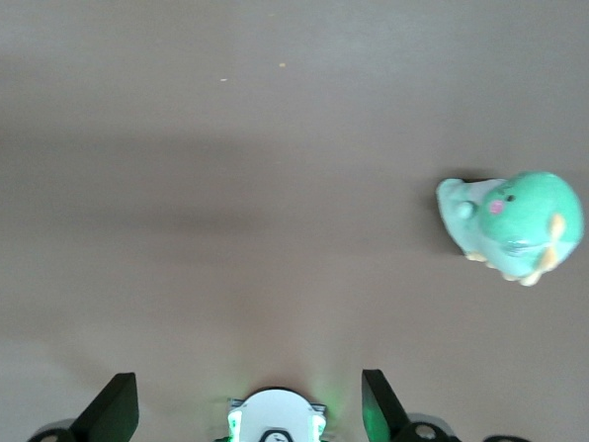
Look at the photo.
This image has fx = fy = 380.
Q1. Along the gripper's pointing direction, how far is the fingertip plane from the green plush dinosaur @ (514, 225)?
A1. 26.4 centimeters.

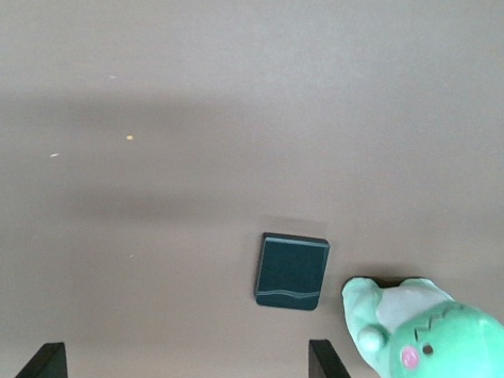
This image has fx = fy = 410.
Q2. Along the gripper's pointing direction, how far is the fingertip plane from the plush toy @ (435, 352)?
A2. 14.4 centimeters.

